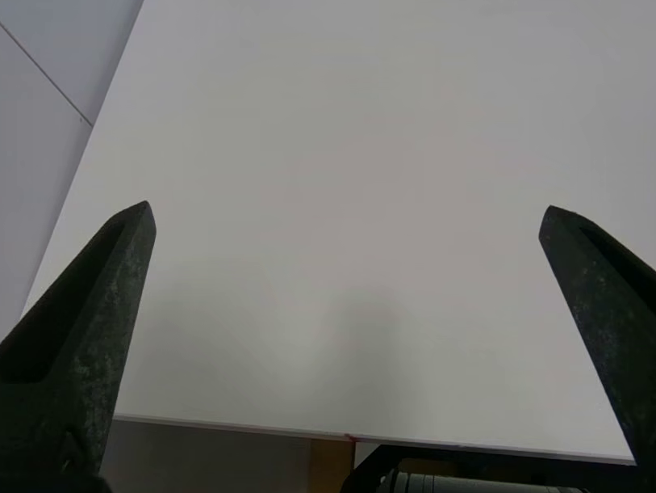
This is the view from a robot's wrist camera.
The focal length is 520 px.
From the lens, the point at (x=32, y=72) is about 0.310m away.
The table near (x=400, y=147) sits 0.294m from the camera.
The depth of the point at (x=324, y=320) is 0.255m.
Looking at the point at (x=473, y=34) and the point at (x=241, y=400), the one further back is the point at (x=473, y=34).
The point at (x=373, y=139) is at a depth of 0.302m.
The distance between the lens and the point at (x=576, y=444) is 0.207m.
